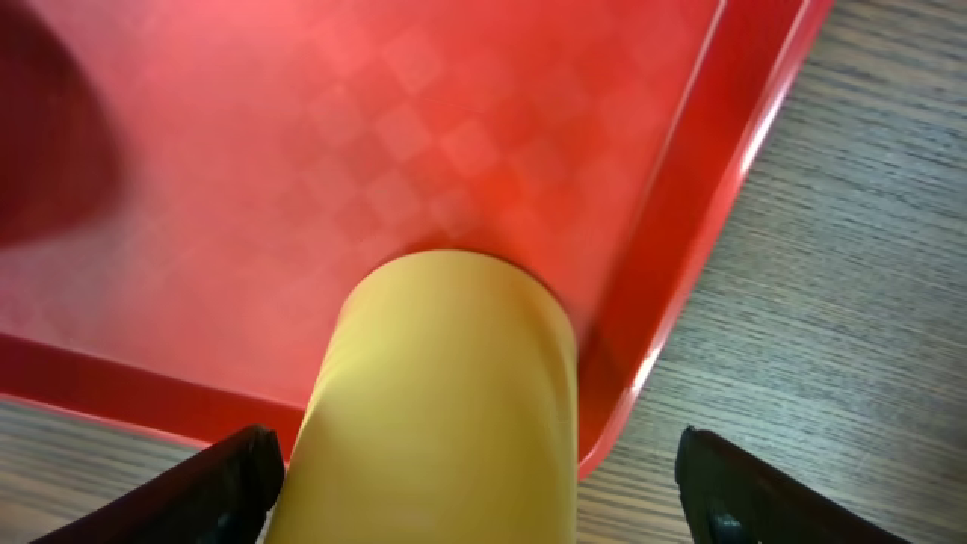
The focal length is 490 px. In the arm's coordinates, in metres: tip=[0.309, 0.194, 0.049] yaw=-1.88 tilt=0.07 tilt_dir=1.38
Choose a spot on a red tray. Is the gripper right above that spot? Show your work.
Red tray: at (263, 144)
Going straight down, the gripper lands at: (477, 450)
Offset right in the image ≈ -0.062 m
Offset up in the image ≈ 0.047 m
Image right, in the arm's axes = (cos(yaw), sin(yaw)) = (cos(-1.88), sin(-1.88)) = (-0.304, -0.953)
Image up, in the arm's axes = (-sin(yaw), cos(yaw)) = (0.953, -0.304)
Move = offset right * image right + offset up * image up = -0.062 * (-0.304, -0.953) + 0.047 * (0.953, -0.304) = (0.064, 0.045) m
Goal = tip + move = (0.309, 0.194) + (0.064, 0.045) = (0.373, 0.239) m
Distance to move = sqrt(0.064^2 + 0.045^2) = 0.078 m
Lined up (within 0.02 m)? 0.078 >= 0.02, so no
